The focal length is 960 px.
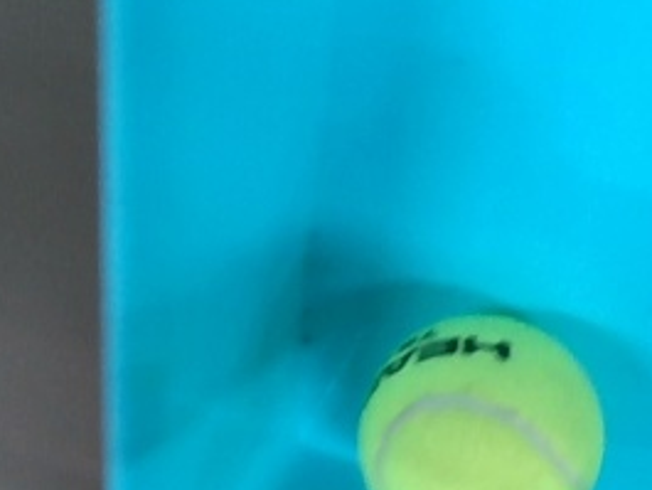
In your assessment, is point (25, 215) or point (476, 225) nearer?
point (476, 225)

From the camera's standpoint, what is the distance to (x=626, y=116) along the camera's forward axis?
9.60 inches

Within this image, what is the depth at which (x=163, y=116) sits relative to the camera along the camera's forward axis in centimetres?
18.6

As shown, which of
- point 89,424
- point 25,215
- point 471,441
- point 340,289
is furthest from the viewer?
point 89,424

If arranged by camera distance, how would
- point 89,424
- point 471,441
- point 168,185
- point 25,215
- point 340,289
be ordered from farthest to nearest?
point 89,424
point 25,215
point 340,289
point 471,441
point 168,185

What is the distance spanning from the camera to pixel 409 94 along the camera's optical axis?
259mm

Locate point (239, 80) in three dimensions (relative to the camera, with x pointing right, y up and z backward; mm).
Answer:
(-18, 35, -213)

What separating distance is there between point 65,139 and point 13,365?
0.09m

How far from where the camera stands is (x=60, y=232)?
311 millimetres

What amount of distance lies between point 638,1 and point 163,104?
12.1cm

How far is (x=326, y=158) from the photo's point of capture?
274 mm

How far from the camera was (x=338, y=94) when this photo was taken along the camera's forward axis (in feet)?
0.87

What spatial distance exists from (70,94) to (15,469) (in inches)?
5.96

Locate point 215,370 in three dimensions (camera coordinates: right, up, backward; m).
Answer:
(-0.028, -0.032, -0.246)

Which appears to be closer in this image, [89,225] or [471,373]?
[471,373]

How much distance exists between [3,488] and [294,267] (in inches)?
6.55

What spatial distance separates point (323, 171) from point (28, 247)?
0.10m

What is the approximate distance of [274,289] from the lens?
270 mm

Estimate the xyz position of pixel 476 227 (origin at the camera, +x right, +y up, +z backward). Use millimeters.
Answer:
(43, 5, -269)

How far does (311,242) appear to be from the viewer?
28.6 cm

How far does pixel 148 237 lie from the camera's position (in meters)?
0.19

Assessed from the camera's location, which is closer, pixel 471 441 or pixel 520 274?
pixel 471 441

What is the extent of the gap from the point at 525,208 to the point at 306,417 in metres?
0.10
